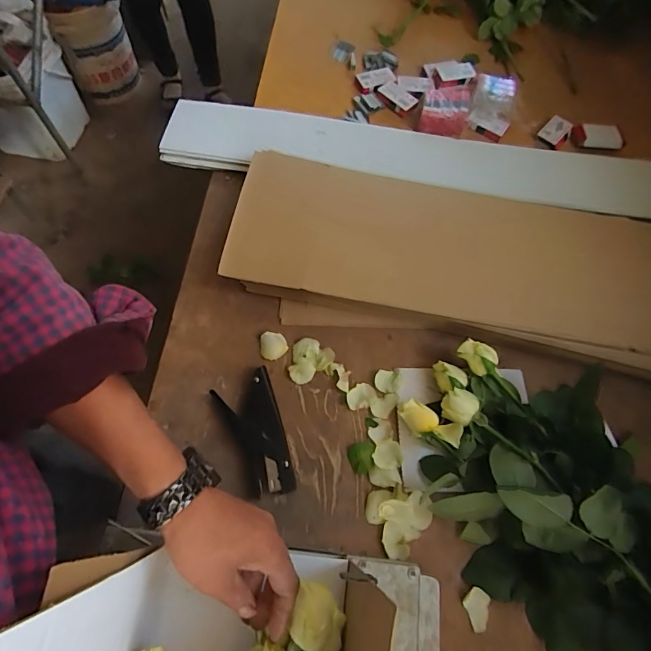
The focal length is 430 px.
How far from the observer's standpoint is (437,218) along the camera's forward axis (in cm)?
62.8

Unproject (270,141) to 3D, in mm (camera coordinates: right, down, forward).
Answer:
(-94, -316, 732)

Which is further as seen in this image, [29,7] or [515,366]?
[29,7]

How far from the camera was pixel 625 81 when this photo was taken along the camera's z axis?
800mm

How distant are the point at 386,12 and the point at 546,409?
32.63 inches

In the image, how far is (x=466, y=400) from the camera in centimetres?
51.2

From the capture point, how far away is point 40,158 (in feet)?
4.811

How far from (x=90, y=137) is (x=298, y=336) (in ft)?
4.814

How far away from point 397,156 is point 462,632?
2.225 ft

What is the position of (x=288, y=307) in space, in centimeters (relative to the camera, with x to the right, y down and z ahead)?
(-5.3, -2.6, 59.9)

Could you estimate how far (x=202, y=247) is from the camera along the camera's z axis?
0.633 metres

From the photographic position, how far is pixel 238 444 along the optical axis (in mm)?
517

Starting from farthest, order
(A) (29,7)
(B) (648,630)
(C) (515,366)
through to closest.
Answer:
(A) (29,7) → (C) (515,366) → (B) (648,630)

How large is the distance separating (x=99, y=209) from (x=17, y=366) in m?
1.391

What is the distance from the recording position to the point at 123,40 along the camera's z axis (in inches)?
60.27

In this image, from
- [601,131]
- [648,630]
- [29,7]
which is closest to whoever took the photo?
[648,630]

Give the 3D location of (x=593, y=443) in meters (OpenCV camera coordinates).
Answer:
(0.291, 0.128, 0.463)

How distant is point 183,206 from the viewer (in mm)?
1536

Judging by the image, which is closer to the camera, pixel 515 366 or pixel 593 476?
pixel 593 476

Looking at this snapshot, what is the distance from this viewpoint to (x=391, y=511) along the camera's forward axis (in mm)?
489

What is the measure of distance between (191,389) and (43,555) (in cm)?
28.9

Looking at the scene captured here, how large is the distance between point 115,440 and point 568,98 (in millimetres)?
967

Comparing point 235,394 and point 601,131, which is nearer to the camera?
point 235,394
